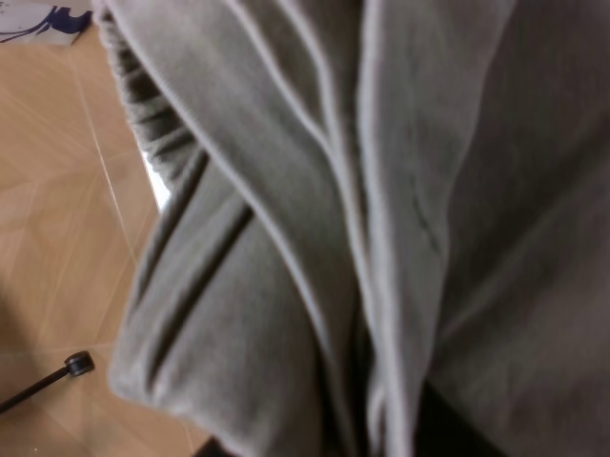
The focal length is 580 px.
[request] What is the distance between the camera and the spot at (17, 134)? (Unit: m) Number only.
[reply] 1.109
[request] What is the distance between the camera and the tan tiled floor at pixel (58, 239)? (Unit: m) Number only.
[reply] 1.130
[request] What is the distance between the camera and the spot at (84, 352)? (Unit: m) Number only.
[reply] 1.164
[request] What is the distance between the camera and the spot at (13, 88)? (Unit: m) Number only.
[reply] 1.086
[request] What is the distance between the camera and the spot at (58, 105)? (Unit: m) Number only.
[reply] 1.058
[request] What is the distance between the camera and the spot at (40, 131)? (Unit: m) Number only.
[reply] 1.088
